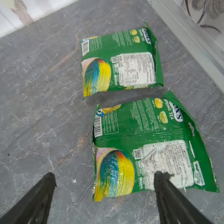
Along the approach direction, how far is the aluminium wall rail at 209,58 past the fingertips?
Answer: about 0.199 m
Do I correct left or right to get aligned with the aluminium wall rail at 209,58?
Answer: right
